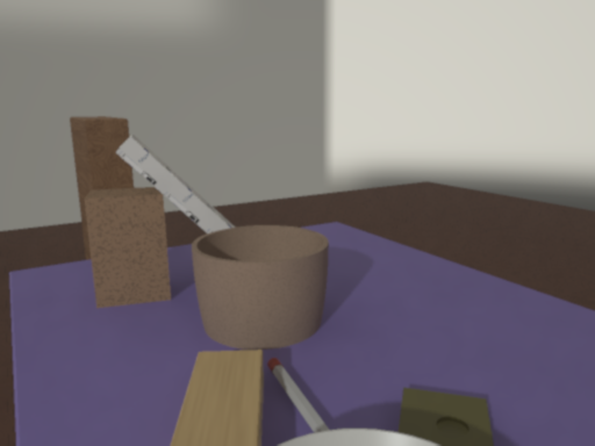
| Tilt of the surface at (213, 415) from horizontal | 0° |
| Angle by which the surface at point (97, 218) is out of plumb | 0° |
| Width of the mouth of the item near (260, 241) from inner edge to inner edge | 4.6 inches |
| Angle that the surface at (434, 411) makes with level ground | 0° |
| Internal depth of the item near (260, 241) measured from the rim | 3.1 inches |
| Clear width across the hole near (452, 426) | 0.8 inches |
